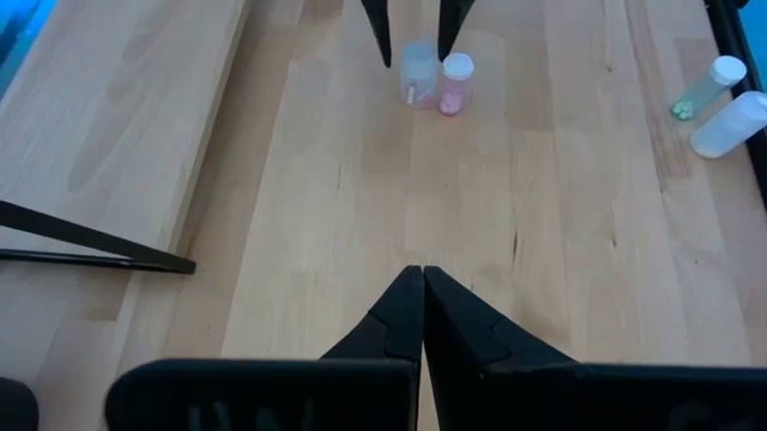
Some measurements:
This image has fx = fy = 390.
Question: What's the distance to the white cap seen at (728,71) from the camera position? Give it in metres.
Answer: Estimated at 0.337 m.

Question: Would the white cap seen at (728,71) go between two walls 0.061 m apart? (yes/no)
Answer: Yes.

